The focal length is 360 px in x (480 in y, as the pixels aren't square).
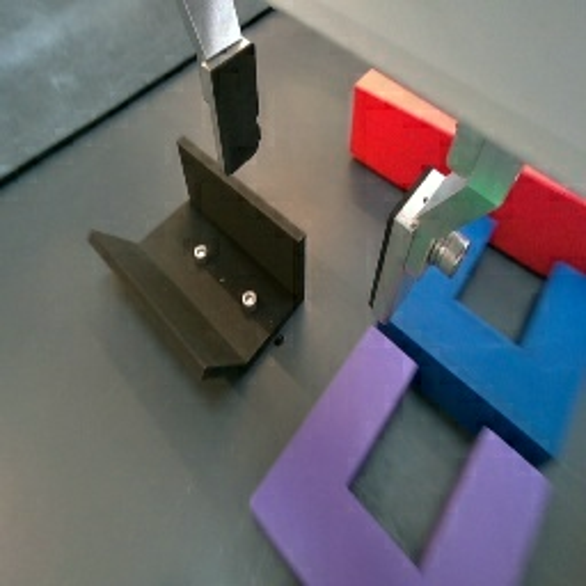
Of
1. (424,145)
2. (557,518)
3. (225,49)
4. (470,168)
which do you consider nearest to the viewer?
(470,168)

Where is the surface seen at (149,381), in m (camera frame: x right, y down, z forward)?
(-0.087, 0.042, 0.226)

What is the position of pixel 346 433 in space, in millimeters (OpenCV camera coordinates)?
(30, 53, 177)

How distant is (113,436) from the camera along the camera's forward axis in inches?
8.30

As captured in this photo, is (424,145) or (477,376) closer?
(477,376)

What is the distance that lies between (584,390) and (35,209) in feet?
1.379

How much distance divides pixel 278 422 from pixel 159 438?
0.231 ft

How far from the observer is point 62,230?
29.3 centimetres

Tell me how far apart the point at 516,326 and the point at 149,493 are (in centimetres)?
24.2

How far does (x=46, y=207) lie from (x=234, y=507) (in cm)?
25.7

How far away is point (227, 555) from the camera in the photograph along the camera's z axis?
0.180 m

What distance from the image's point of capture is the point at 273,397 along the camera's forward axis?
0.721 feet

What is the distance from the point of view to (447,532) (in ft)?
0.509

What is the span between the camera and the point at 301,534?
0.513ft

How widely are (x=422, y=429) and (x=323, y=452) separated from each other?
0.230 ft

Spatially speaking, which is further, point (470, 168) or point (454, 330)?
point (454, 330)

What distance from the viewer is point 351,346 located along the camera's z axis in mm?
235

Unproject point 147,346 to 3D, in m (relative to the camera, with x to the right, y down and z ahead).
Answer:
(-0.093, 0.027, 0.239)

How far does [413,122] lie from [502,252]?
100mm

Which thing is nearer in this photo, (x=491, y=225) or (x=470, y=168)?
(x=470, y=168)

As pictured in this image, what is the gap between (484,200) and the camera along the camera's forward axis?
0.304ft

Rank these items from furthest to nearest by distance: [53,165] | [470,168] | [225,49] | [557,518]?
[53,165] > [557,518] > [225,49] > [470,168]

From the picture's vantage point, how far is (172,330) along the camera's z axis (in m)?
0.200
